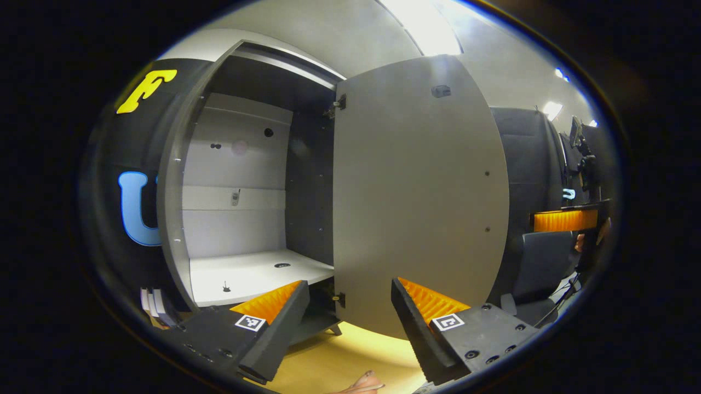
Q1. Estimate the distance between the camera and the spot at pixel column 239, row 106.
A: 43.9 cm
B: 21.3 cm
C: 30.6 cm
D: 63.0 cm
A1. A

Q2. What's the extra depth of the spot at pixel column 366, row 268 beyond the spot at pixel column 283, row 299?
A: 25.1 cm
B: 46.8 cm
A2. A

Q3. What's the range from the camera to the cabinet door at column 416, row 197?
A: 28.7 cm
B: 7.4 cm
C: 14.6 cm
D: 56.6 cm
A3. A

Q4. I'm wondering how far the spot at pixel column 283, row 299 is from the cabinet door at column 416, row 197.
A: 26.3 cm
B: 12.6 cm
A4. A

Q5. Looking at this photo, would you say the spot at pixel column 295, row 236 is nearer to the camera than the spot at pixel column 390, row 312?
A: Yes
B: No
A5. B

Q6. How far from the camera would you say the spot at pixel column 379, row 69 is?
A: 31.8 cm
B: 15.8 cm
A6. A

